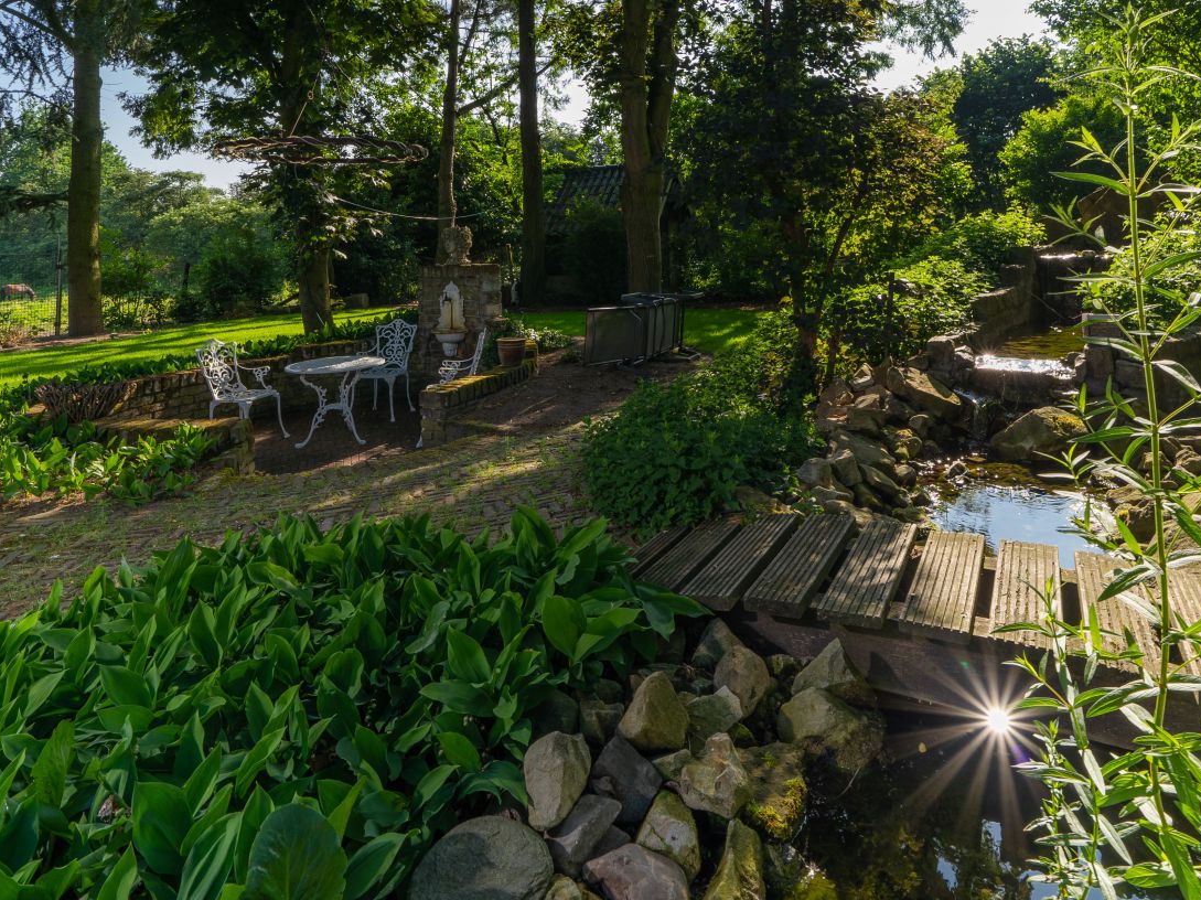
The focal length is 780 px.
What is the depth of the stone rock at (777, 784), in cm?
272.3
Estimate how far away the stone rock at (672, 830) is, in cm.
242.4
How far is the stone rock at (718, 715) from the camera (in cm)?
294.1
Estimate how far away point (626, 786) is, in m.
2.58
